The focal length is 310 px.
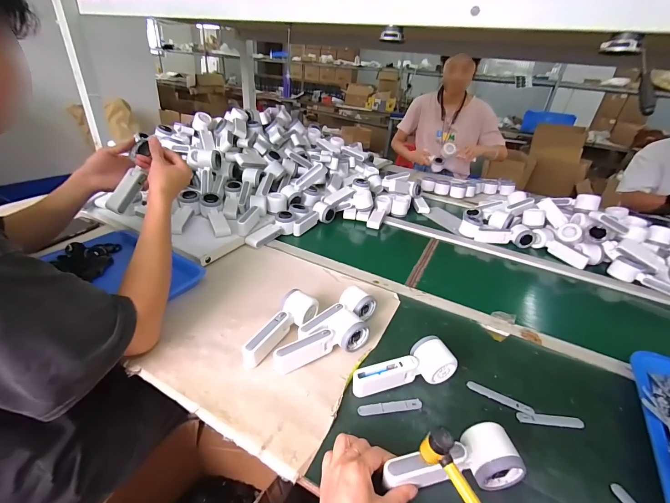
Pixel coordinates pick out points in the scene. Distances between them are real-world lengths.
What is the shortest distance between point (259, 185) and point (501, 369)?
2.660 feet

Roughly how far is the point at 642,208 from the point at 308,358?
183.1 centimetres

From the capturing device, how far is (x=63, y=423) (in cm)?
49.0

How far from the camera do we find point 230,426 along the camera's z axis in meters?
0.422

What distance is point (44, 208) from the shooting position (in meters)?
0.655

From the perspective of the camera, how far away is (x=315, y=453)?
1.318 ft

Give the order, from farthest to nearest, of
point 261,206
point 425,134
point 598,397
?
point 425,134 → point 261,206 → point 598,397

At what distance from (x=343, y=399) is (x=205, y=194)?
2.215 ft

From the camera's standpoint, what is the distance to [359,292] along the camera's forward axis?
0.612 m

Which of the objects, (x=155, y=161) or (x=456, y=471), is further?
(x=155, y=161)

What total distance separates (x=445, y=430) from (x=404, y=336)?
0.276 meters

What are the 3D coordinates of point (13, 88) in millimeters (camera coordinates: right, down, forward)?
(-478, -243, 463)

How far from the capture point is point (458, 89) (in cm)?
155.6

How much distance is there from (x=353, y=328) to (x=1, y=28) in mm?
649

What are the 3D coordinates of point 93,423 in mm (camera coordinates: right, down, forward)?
(-413, 294, 535)

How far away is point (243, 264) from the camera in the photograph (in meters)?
0.746

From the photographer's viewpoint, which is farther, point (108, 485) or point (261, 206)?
point (261, 206)

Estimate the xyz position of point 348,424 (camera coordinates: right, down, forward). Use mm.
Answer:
(20, 243, 439)

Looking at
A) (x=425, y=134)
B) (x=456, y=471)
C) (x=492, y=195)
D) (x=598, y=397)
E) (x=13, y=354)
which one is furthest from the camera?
(x=425, y=134)

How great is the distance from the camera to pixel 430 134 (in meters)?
1.694

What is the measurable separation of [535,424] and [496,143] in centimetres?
151.2

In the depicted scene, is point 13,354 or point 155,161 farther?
point 155,161

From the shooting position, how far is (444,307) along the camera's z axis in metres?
0.667
